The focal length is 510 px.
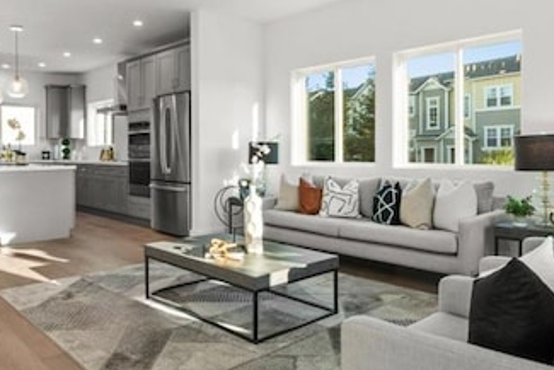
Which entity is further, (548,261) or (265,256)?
(265,256)

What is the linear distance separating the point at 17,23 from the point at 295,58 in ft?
12.1

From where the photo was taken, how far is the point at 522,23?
15.2ft

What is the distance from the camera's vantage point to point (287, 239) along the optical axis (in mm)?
5395

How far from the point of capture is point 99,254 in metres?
5.33

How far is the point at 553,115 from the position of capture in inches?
176

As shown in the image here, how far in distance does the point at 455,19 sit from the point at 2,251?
525 centimetres

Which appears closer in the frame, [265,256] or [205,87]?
[265,256]

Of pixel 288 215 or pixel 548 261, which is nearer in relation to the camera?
pixel 548 261

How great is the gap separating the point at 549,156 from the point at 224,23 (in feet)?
13.4

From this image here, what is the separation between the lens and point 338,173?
20.2 ft

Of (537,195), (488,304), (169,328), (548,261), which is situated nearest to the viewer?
(488,304)

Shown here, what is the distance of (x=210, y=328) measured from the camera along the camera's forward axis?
323cm

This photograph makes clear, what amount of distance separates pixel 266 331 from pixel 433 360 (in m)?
1.82

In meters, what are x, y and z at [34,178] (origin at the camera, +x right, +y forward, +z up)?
(-2.98, 6.08, 0.09)

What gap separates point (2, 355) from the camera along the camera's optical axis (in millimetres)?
2748

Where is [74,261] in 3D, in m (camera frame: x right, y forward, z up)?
(-2.02, 4.99, -0.76)

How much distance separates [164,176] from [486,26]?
164 inches

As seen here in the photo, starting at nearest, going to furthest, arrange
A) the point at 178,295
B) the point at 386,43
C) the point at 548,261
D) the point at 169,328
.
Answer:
the point at 548,261 < the point at 169,328 < the point at 178,295 < the point at 386,43

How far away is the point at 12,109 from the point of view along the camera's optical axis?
9.75 m

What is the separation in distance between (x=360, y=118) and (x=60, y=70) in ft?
22.7

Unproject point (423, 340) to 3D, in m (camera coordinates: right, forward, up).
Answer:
(0.41, 1.52, -0.44)

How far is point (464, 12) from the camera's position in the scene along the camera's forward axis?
4966mm
